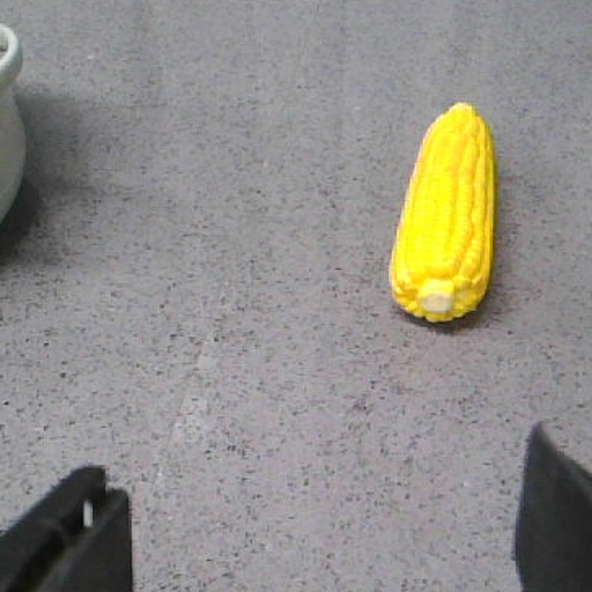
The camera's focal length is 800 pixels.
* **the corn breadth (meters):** 0.047
